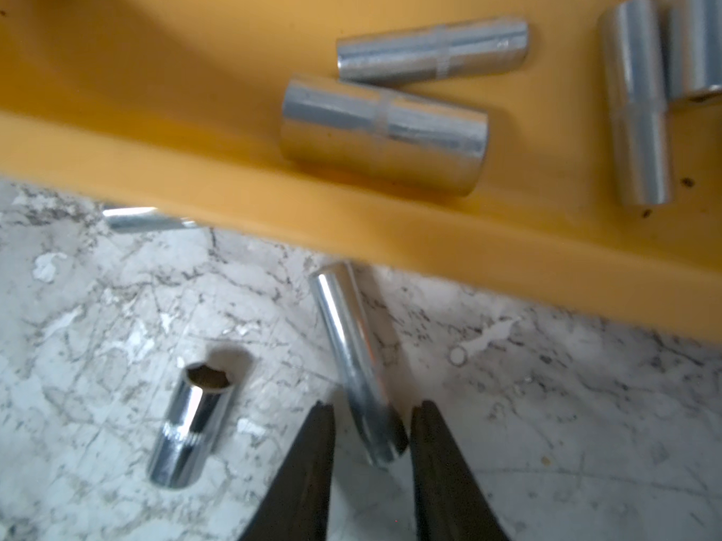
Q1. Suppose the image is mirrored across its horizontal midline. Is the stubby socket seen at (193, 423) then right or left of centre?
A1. left

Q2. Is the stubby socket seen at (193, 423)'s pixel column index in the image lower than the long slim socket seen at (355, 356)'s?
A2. yes

